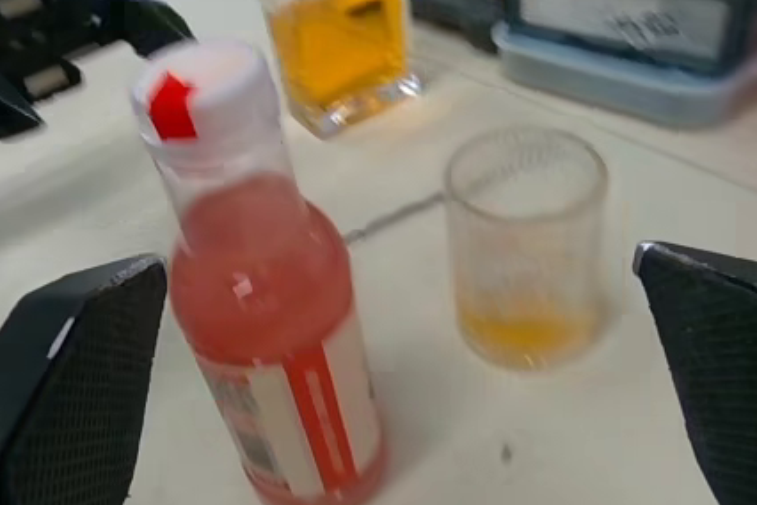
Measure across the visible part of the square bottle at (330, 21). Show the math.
Physical size ≈ 9.8 cm
Edge pixels: (273, 38), (408, 0)
Size in pixels = √((408 − 273)² + (38 − 0)²) = 140 px
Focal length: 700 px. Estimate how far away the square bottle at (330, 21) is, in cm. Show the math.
Depth = focal length × physical size / size in pixels = 700 × 9.8 / 140 = 49.0 cm
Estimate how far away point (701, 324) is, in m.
0.086
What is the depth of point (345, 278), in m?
0.235
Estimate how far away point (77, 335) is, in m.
0.071
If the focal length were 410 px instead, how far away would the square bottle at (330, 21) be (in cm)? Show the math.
Depth = focal length × physical size / size in pixels = 410 × 9.8 / 140 = 28.7 cm
